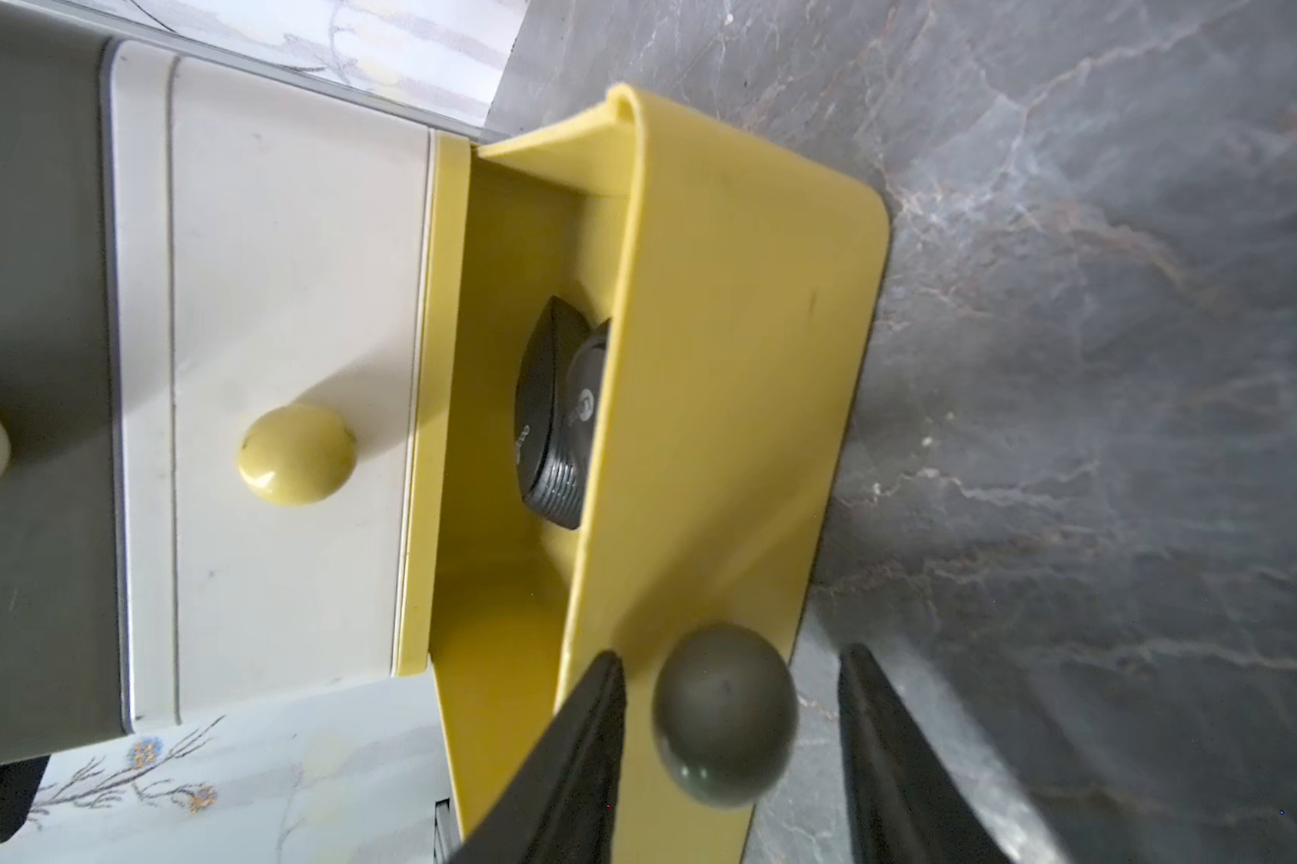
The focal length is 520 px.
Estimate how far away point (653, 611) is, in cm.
9.4
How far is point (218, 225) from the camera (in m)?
0.144
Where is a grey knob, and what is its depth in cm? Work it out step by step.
Position in the image: (722, 692)
Endpoints: (653, 715), (796, 715)
Size in the image = 796 - 653 = 143 px
Physical size ~ 2.5 cm
Distance from the camera = focal length * physical size / size in the image = 520 * 2.5 / 143 = 9.1 cm
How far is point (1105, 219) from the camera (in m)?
0.076
